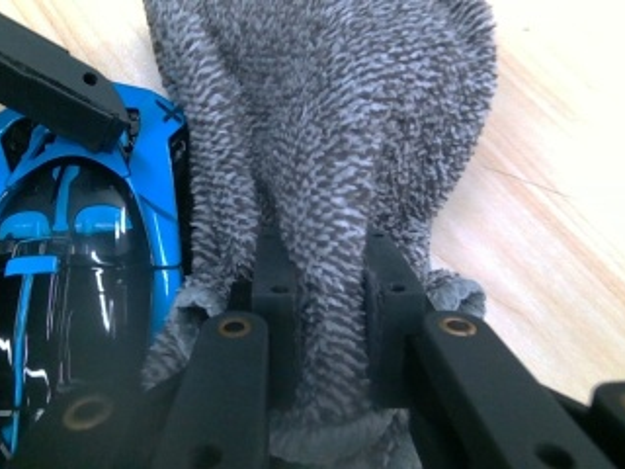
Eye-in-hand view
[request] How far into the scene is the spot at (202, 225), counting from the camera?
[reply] 8.9 cm
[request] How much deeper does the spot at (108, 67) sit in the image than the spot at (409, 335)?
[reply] 6.8 cm
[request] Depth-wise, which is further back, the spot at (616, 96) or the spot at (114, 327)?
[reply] the spot at (616, 96)
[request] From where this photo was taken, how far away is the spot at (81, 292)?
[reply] 8.8 cm
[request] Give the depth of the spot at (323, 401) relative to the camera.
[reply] 7.7 cm
